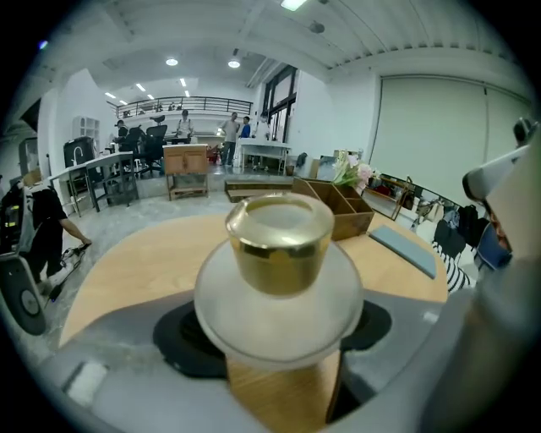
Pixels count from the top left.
Find the distance between the spot at pixel (x=320, y=232) and the camera. Answer in a sentence. Answer: The scene depth at the spot at pixel (x=320, y=232) is 61 mm.
What is the distance between the camera and the spot at pixel (x=196, y=134)? Answer in a sentence. Answer: The picture puts the spot at pixel (x=196, y=134) at a depth of 4365 mm.
Estimate the distance from the camera to the spot at pixel (x=188, y=255). Answer in a sentence. Answer: The range from the camera to the spot at pixel (x=188, y=255) is 184 mm.
Which is at a greater distance from the camera, the spot at pixel (x=368, y=221) or the spot at pixel (x=185, y=299)? Answer in a sentence. Answer: Between the spot at pixel (x=368, y=221) and the spot at pixel (x=185, y=299), the one lying at greater depth is the spot at pixel (x=368, y=221).
Okay, the spot at pixel (x=368, y=114) versus the spot at pixel (x=183, y=125): which one's closer to the camera? Answer in a sentence. Answer: Between the spot at pixel (x=183, y=125) and the spot at pixel (x=368, y=114), the nearer to the camera turns out to be the spot at pixel (x=368, y=114).
